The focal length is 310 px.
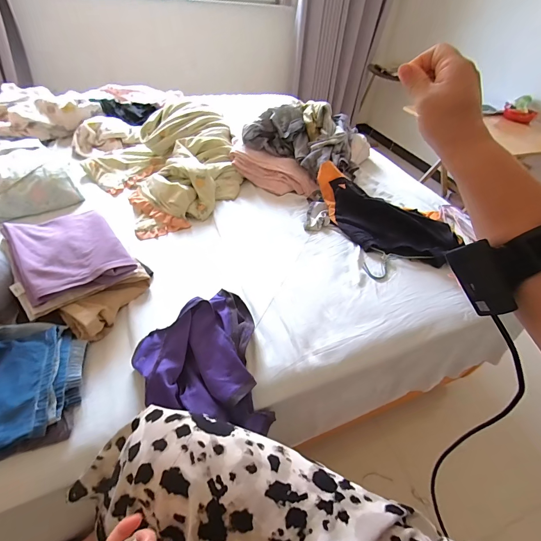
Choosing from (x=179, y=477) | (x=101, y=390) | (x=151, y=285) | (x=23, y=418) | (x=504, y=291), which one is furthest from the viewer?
(x=151, y=285)

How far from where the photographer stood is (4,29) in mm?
1854

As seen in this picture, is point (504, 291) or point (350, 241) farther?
point (350, 241)

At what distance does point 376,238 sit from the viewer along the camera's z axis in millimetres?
926

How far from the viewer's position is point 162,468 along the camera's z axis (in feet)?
1.236

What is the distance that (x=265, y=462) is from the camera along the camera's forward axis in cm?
40.0

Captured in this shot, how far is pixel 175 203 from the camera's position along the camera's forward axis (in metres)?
0.914

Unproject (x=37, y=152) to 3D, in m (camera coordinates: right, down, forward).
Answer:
(-0.791, -0.400, 1.050)

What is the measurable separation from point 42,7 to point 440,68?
2.710 metres

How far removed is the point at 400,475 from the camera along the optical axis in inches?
40.50

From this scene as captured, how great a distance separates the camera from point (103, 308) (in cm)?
62.3

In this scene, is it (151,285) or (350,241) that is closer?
(151,285)

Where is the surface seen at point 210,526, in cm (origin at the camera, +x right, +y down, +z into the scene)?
(-7.1, 30.0, 36.2)

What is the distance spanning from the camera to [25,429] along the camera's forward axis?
459mm

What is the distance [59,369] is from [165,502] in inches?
11.80

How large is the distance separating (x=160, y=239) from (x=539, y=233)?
0.813 meters

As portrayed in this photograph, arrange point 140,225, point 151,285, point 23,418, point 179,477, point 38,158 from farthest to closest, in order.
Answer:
point 38,158
point 140,225
point 151,285
point 23,418
point 179,477

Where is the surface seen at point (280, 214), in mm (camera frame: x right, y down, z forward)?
(33, -181, 996)

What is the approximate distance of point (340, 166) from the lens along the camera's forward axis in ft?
3.635

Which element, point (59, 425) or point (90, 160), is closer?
point (59, 425)

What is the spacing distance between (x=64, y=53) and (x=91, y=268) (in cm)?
236.2

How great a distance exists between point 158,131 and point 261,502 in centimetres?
116.1

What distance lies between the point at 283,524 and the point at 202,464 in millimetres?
116
